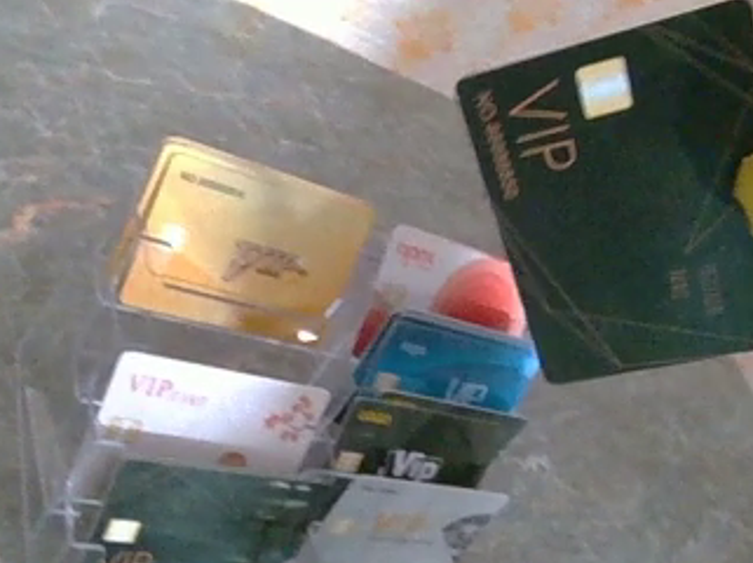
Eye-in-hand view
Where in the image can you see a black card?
(x=620, y=191)

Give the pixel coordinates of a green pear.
green pear not visible

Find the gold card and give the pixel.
(x=238, y=242)

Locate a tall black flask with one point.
tall black flask not found

